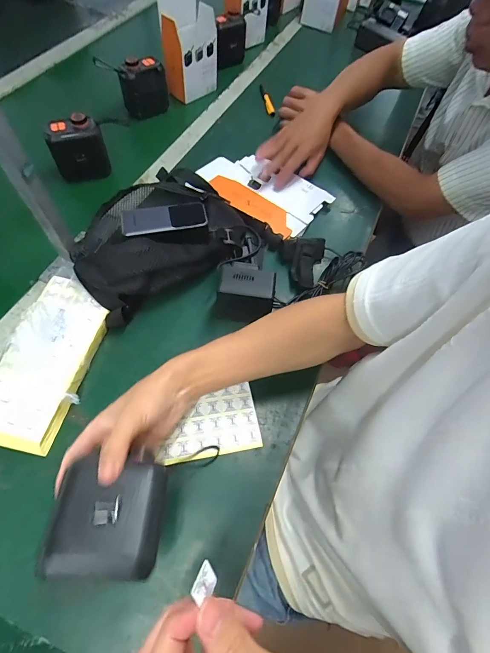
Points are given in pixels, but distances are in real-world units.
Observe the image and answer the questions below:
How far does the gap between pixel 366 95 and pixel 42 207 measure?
0.687 metres

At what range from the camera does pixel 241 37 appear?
82.6cm

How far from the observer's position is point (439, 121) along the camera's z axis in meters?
0.661

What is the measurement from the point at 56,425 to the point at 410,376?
1.295 ft

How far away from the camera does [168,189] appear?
565mm

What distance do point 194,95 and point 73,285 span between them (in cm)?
58.0

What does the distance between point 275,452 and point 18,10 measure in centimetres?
137.5

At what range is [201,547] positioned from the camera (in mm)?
366

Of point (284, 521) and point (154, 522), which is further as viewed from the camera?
point (284, 521)

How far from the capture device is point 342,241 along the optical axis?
0.575 m

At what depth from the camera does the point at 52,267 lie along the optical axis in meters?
0.525

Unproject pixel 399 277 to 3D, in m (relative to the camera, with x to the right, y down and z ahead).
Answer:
(0.149, -0.047, 0.328)

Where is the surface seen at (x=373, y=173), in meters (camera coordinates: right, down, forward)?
(0.236, -0.281, 0.626)

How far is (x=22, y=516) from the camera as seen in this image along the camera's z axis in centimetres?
36.7

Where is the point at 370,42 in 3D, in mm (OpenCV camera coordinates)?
(344, -777, 931)

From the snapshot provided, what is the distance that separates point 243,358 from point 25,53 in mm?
1271

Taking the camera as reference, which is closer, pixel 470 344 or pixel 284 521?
pixel 470 344

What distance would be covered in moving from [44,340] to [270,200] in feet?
1.390

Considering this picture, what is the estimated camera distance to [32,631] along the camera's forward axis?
1.056 ft

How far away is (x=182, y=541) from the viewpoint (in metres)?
0.366

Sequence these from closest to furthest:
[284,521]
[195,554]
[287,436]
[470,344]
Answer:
1. [470,344]
2. [195,554]
3. [287,436]
4. [284,521]

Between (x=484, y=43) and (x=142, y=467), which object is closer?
(x=142, y=467)

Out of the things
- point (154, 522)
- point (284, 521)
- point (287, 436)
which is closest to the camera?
point (154, 522)
